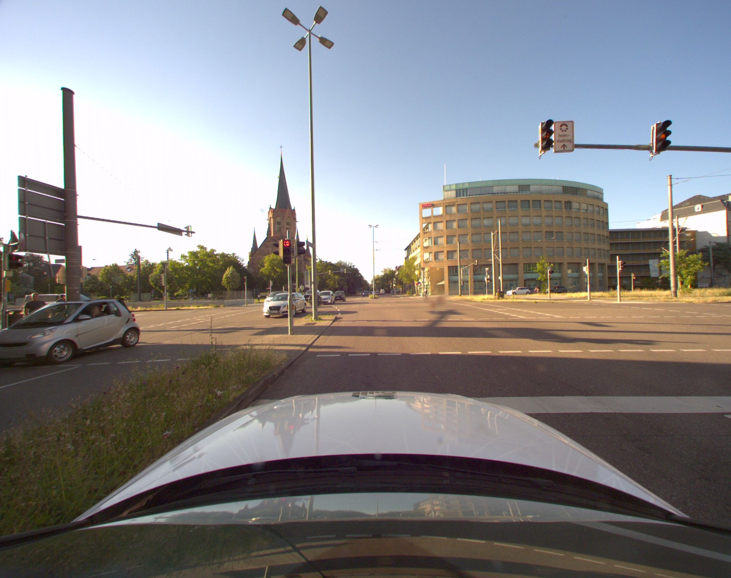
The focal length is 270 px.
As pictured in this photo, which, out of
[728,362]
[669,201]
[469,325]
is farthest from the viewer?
[669,201]

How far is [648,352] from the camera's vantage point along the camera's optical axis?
6.03 meters

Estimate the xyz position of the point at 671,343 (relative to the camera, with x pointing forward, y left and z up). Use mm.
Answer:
(6902, -7605, -1402)

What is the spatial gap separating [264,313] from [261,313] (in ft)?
1.57

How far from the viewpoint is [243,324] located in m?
13.4

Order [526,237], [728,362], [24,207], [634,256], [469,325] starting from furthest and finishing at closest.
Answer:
[634,256]
[526,237]
[24,207]
[469,325]
[728,362]

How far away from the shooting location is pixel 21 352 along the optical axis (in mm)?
6562

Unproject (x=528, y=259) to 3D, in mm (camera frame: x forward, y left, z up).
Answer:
(61001, -35241, 6208)

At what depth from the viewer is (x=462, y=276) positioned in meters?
58.3

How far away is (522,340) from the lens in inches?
293

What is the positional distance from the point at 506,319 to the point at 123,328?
1408 centimetres

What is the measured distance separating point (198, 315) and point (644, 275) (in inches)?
4117

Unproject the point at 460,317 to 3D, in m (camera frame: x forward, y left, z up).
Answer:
(13.03, -4.27, -1.42)

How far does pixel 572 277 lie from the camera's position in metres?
64.2

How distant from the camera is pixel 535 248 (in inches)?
2413

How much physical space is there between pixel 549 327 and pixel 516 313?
455cm

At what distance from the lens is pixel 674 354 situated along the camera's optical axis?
5.83 m

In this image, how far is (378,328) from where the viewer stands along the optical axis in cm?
1021

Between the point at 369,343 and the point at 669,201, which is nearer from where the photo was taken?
the point at 369,343

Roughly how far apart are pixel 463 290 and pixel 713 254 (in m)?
63.6

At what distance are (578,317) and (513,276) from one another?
54.5 m

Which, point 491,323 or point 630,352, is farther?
point 491,323
